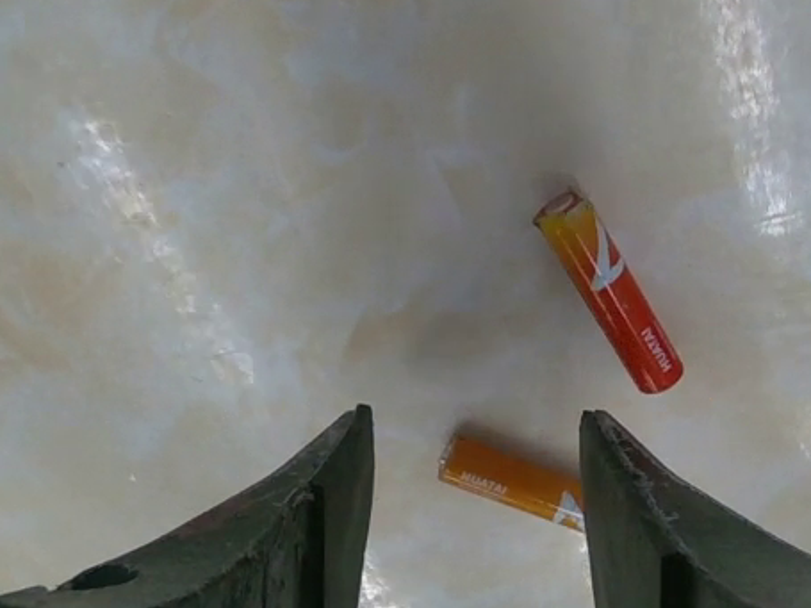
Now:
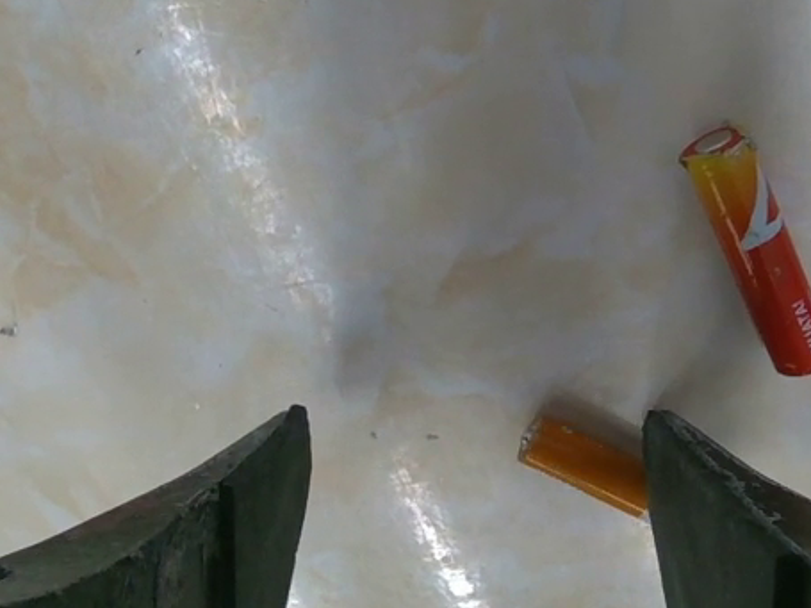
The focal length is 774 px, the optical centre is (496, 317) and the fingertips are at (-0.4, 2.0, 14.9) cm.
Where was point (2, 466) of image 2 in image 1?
out of view
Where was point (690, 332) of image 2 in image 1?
[565, 364]
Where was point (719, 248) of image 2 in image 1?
[576, 291]
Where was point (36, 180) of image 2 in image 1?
out of view
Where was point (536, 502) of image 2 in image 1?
[453, 532]
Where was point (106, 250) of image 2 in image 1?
[38, 341]
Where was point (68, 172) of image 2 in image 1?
out of view
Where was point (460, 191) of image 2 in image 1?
[356, 262]
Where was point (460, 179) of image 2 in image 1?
[355, 252]
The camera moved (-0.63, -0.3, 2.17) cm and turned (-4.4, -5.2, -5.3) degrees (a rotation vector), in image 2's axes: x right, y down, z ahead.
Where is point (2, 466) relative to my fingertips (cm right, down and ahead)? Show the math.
Match in image 1: out of view, so can't triangulate
Depth by eye ≈ 18.9 cm
Right of the camera ≈ -12.2 cm
Down from the camera ≈ 3.7 cm
Offset = (right, down, depth) - fingertips = (-12.2, 3.7, 18.9) - (-0.4, 2.0, 14.9) = (-11.8, 1.7, 4.0) cm
Would the fingertips close on that exact spot? no
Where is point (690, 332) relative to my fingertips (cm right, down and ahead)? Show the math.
Match in image 1: (565, 364)
Lens distortion: small
Corrected for the turn = (565, 364) rotated by (4.4, 5.2, 5.3) degrees = (634, 314)
Disparity in x = 634 - 690 = -56 px
Pixels from centre = 634 - 496 = 138 px
Depth = (focal length * move right - pixels from centre * move ahead) / disparity = (774 * (-0.63) - 138 * 2.17) / (-56) = (-487.62 - 299.46) / (-56) = -787.08 / (-56) = 14.1 cm
Right of the camera = (x - centre x) * depth / focal length = (690 - 496) * 14.1 / 774 = 3.5 cm
Down from the camera = (y - centre y) * depth / focal length = (332 - 317) * 14.1 / 774 = 0.3 cm
Offset = (right, down, depth) - fingertips = (3.5, 0.3, 14.1) - (-0.4, 2.0, 14.9) = (3.9, -1.7, -0.8) cm
Would the fingertips close on that exact spot? maybe
